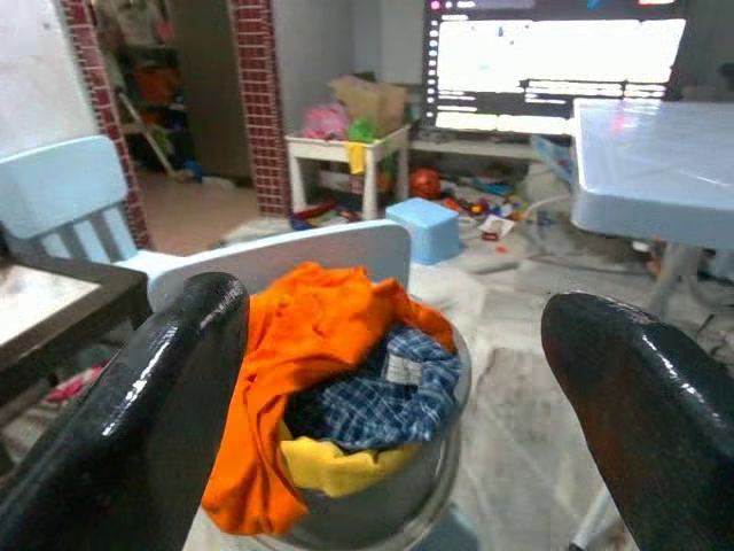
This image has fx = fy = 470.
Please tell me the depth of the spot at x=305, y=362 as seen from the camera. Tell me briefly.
Somewhere near 0.406 meters.
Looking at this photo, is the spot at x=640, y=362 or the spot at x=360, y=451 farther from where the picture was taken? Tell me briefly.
The spot at x=360, y=451, by depth.
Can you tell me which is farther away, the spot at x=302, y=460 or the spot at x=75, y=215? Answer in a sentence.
That's the spot at x=75, y=215.
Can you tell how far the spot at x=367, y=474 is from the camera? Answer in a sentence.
It's 0.364 meters away.
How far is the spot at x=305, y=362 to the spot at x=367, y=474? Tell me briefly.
Best guess: 0.105 meters.
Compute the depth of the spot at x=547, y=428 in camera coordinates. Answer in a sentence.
The spot at x=547, y=428 sits about 1.159 meters away.
